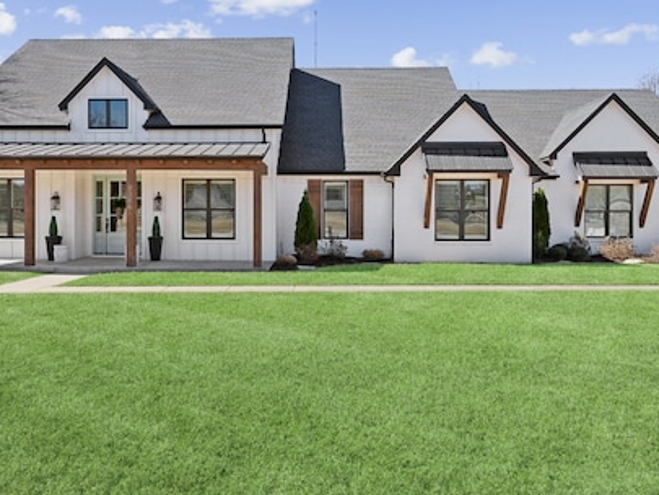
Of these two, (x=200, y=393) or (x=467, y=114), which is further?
(x=467, y=114)

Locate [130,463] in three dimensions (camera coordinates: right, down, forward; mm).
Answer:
(-1643, 1785, 4837)

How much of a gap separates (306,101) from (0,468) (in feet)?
65.8

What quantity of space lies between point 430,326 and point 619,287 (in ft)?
21.1

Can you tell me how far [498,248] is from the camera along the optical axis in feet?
61.9

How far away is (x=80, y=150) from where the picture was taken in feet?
57.6

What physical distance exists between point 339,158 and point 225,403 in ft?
49.0

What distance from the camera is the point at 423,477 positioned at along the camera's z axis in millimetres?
4595

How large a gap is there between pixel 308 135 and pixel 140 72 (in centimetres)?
685

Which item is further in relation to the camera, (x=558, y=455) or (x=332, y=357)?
(x=332, y=357)

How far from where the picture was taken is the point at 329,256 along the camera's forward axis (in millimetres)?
18912

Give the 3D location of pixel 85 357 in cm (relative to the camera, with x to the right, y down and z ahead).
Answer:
(-307, 138, 734)

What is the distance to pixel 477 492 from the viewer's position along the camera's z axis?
14.4 feet

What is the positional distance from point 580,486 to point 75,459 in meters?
4.09

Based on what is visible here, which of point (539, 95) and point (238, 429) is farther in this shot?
point (539, 95)

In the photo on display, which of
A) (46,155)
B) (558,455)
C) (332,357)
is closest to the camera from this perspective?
(558,455)

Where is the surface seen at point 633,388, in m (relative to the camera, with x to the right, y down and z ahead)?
(3.33, 1.54, 6.31)

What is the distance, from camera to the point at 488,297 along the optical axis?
11509mm

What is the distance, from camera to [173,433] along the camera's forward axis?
5.32 meters

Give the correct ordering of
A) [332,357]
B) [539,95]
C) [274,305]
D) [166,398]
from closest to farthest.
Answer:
1. [166,398]
2. [332,357]
3. [274,305]
4. [539,95]

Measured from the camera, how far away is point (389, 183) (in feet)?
64.1

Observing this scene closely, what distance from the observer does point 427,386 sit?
250 inches

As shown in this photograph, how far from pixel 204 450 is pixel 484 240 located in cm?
1535
